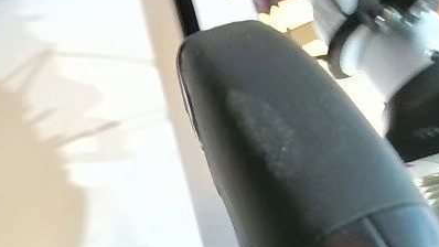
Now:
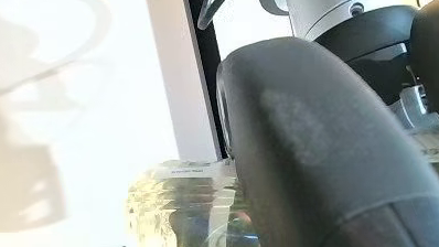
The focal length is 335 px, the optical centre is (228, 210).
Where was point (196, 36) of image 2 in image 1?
hidden
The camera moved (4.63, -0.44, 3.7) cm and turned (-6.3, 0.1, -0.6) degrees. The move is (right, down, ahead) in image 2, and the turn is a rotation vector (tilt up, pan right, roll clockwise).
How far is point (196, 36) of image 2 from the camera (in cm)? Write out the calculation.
In image 1: hidden, so can't triangulate
Depth by eye ≈ 30.7 cm
